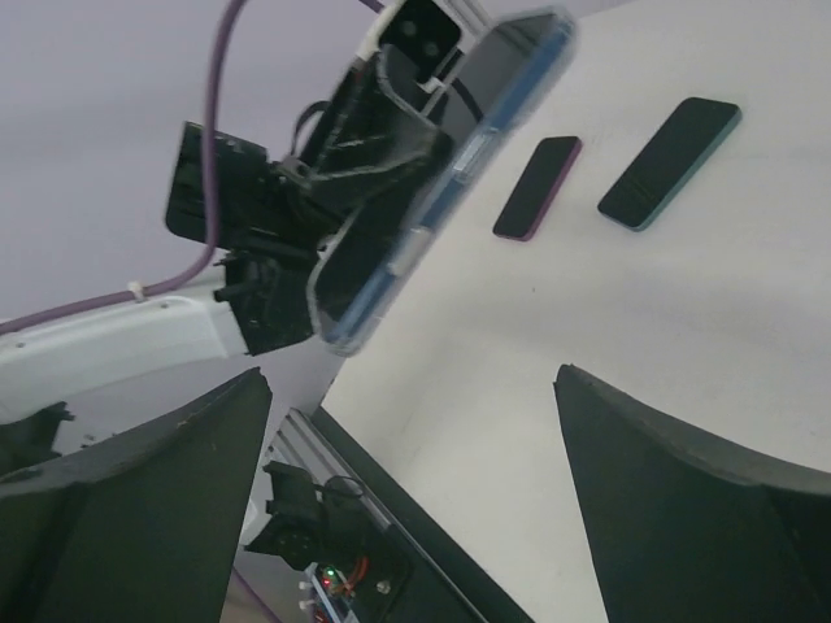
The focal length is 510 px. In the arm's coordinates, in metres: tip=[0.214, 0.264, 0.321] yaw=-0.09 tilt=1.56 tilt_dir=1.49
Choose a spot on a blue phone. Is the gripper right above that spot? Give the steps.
Blue phone: at (500, 83)
Going straight down, the gripper lands at: (754, 559)
Error right in the picture ≈ 0.049 m, ignoring height (the point only appears left of the landing spot because of the viewpoint)
Error up in the picture ≈ 0.100 m
Picture right, in the arm's axes = (cos(yaw), sin(yaw)) = (cos(-0.09), sin(-0.09)) = (0.996, -0.090)
Picture up, in the arm's axes = (-sin(yaw), cos(yaw)) = (0.090, 0.996)
Move = error right × picture right + error up × picture up = 0.049 × (0.996, -0.090) + 0.100 × (0.090, 0.996) = (0.058, 0.095) m
Target = tip + move = (0.214, 0.264) + (0.058, 0.095) = (0.272, 0.359) m
Distance to move = √(0.058² + 0.095²) = 0.111 m
Lined up (within 0.02 m)? 0.111 ≥ 0.02, so no
